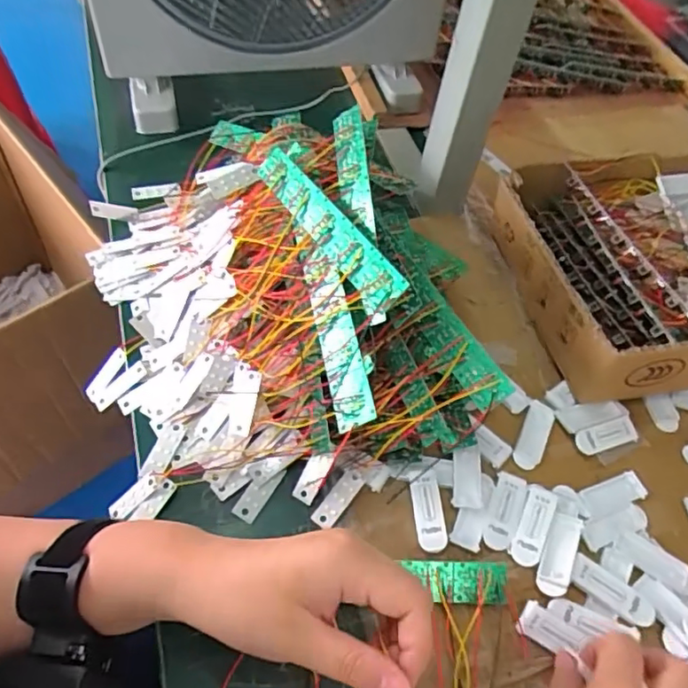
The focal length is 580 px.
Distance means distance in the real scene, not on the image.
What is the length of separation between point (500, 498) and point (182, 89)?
1.854ft

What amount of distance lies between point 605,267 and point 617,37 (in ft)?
1.716

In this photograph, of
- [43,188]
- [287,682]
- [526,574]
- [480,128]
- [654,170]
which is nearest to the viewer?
[287,682]

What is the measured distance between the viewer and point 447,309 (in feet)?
1.332

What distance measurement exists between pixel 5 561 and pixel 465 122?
459 mm

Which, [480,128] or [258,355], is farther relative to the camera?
[480,128]

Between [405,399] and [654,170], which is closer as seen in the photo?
[405,399]

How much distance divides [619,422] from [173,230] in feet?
1.377

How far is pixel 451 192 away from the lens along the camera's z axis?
568 millimetres

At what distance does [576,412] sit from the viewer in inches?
18.57

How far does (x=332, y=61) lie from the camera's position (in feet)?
2.210

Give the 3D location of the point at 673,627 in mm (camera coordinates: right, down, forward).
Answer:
(214, 184, 378)

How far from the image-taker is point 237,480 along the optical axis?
42.0 cm

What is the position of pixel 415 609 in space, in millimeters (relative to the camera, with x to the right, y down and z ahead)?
(34, 125, 275)

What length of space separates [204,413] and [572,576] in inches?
11.14

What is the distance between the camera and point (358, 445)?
0.421m

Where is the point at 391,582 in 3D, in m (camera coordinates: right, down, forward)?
(0.022, 0.112, 0.275)

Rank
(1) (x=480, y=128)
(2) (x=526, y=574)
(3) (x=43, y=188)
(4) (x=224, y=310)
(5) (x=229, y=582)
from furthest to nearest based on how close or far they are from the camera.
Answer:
1. (3) (x=43, y=188)
2. (1) (x=480, y=128)
3. (4) (x=224, y=310)
4. (2) (x=526, y=574)
5. (5) (x=229, y=582)

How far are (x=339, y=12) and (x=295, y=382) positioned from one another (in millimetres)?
438

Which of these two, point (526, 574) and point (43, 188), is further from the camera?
point (43, 188)

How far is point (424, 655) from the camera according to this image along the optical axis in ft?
0.886

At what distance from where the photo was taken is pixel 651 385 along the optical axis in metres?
0.459

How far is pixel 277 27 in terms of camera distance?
0.623 m
